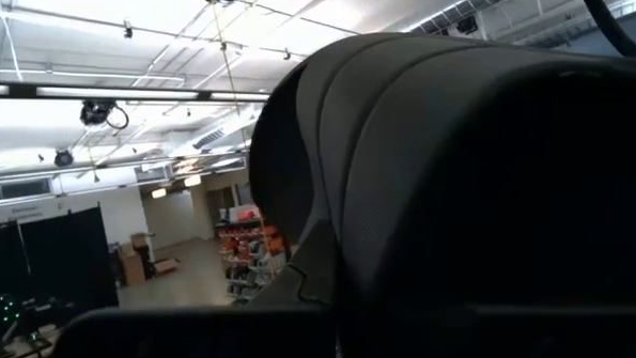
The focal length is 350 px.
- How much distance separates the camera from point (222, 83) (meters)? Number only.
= 4.444
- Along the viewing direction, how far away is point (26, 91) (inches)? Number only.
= 97.2
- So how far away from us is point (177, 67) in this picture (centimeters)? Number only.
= 390.2
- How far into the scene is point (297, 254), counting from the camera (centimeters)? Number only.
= 8.1
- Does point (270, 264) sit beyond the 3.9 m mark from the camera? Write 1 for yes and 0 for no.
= 0
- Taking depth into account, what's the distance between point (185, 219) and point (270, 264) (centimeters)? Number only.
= 232.4
